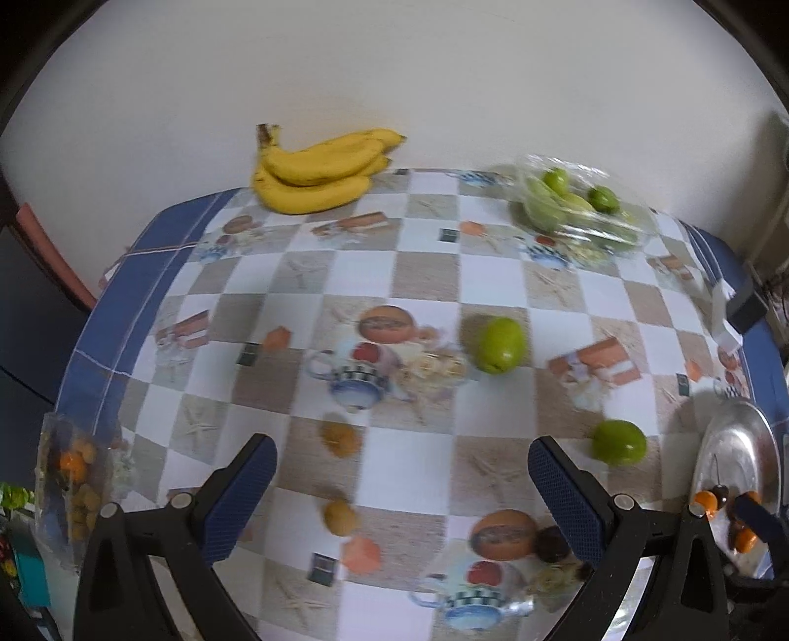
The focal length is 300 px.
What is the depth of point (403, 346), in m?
0.26
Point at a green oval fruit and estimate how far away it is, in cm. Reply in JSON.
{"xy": [502, 343], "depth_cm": 21.8}
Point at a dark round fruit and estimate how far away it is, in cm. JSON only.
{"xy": [552, 548], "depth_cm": 16.7}
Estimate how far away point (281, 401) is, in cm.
24.4
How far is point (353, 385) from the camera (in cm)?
24.6
